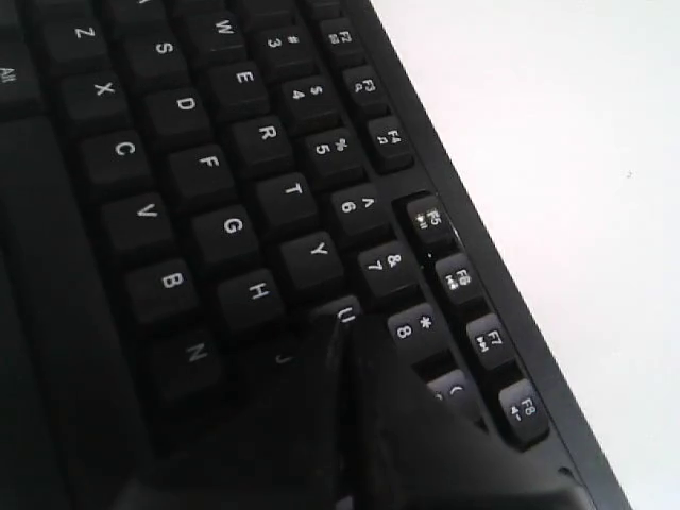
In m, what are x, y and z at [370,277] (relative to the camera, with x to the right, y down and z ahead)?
(0.008, 0.012, 0.143)

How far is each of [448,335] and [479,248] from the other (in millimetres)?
30

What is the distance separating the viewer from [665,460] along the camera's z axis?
177 mm

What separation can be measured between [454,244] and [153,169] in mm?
88

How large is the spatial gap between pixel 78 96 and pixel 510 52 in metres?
0.171

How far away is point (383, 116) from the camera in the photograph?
0.554 feet

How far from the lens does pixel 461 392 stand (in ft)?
0.452

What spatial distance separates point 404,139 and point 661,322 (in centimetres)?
12.3

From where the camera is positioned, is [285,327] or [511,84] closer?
[285,327]

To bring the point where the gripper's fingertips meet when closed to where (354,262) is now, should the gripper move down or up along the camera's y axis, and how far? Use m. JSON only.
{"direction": "up", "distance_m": 0.026}

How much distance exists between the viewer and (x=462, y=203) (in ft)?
0.539

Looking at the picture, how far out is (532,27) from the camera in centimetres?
23.5

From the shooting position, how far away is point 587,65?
237mm

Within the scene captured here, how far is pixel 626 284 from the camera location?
19.9cm

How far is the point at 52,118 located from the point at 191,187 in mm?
40

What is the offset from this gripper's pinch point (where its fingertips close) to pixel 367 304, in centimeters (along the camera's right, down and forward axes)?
(0.6, -1.5, 2.2)

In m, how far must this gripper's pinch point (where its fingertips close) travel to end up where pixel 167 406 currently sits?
0.041

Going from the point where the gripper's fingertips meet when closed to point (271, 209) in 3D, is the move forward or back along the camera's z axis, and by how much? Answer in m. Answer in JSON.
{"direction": "forward", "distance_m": 0.023}

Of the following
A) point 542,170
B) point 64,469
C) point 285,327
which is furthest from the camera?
point 542,170

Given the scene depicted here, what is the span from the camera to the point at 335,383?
0.087m

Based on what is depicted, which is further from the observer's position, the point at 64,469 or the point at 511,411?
the point at 511,411

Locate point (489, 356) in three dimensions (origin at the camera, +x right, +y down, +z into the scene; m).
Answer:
(0.041, 0.034, 0.144)

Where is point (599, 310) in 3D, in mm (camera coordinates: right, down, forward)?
(94, 28, 191)

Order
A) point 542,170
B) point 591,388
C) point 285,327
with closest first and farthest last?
1. point 285,327
2. point 591,388
3. point 542,170

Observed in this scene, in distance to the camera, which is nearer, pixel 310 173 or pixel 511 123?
pixel 310 173

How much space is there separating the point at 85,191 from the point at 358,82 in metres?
0.086

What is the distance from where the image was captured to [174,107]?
0.481ft
